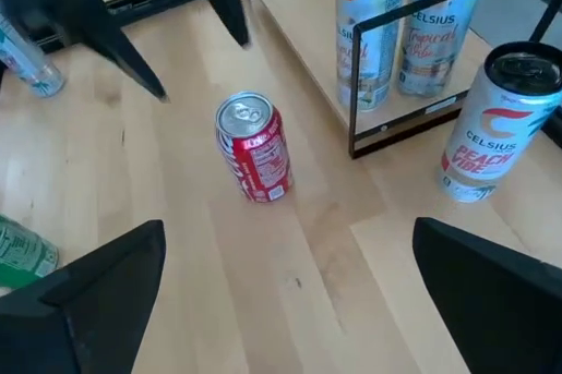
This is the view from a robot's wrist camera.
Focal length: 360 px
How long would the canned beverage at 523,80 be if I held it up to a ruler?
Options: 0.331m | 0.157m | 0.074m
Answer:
0.157m
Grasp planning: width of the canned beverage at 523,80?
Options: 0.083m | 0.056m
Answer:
0.056m
